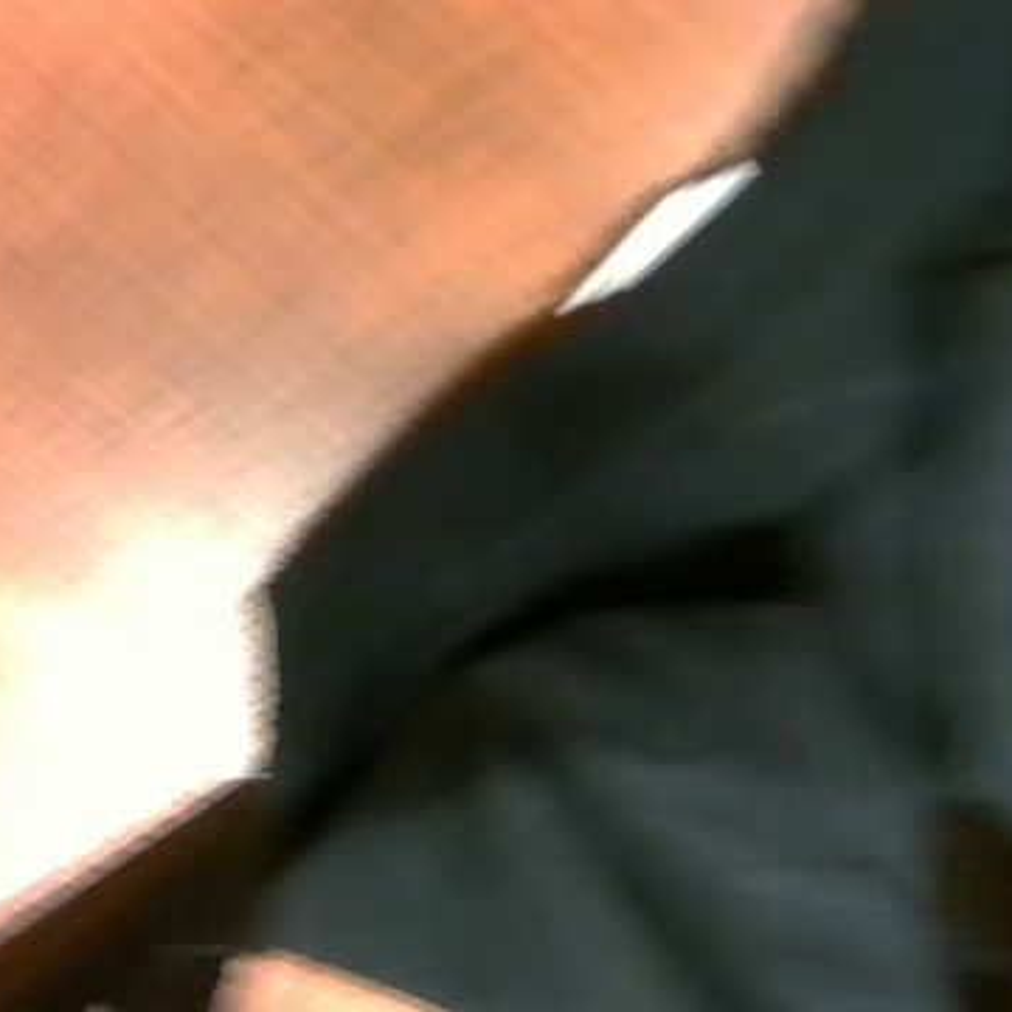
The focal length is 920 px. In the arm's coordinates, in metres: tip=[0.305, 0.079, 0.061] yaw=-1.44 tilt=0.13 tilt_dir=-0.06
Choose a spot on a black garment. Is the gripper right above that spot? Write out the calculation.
Black garment: pixel (976, 504)
Going straight down, the gripper lands at: (588, 572)
Offset right in the picture ≈ 0.067 m
Offset up in the picture ≈ 0.012 m
Picture right, in the arm's axes = (cos(yaw), sin(yaw)) = (cos(-1.44), sin(-1.44)) = (0.130, -0.991)
Picture up, in the arm's axes = (-sin(yaw), cos(yaw)) = (0.991, 0.130)
Move = offset right × picture right + offset up × picture up = 0.067 × (0.130, -0.991) + 0.012 × (0.991, 0.130) = (0.021, -0.065) m
Goal = tip + move = (0.305, 0.079) + (0.021, -0.065) = (0.326, 0.014) m
Length of the move = √(0.021² + (-0.065)²) = 0.068 m
Lined up (within 0.02 m)? 0.068 ≥ 0.02, so no
